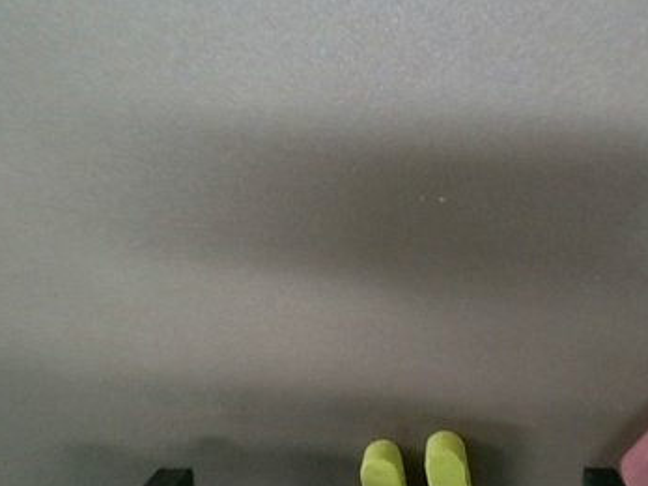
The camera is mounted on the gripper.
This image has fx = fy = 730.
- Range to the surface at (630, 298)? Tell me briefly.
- About 5.8 inches from the camera.
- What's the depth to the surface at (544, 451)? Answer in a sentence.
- It's about 6.3 inches away.
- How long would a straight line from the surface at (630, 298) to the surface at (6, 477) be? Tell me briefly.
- 5.8 inches
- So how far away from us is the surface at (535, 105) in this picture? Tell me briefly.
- Around 5.5 inches.
